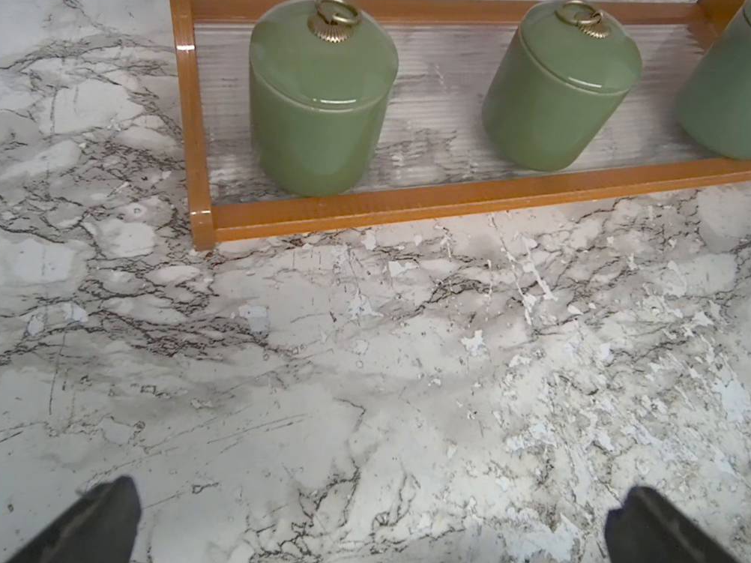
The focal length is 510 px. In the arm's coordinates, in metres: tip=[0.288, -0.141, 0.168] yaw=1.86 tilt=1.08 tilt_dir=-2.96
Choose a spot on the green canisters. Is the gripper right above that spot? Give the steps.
Green canisters: pixel (322, 103)
Going straight down, the gripper lands at: (299, 553)
Error right in the image ~ -0.009 m (as if seen from straight overhead; perspective puts the point's pixel right of the landing spot)
Error up in the image ~ 0.161 m
Image right, in the arm's axes = (cos(yaw), sin(yaw)) = (cos(1.86), sin(1.86)) = (-0.285, 0.958)
Image up, in the arm's axes = (-sin(yaw), cos(yaw)) = (-0.958, -0.285)
Move = error right * image right + error up * image up = -0.009 * (-0.285, 0.958) + 0.161 * (-0.958, -0.285) = (-0.152, -0.055) m
Goal = tip + move = (0.288, -0.141) + (-0.152, -0.055) = (0.136, -0.196) m
Distance to move = sqrt((-0.152)**2 + (-0.055)**2) = 0.162 m
Lined up (within 0.02 m)? 0.162 >= 0.02, so no
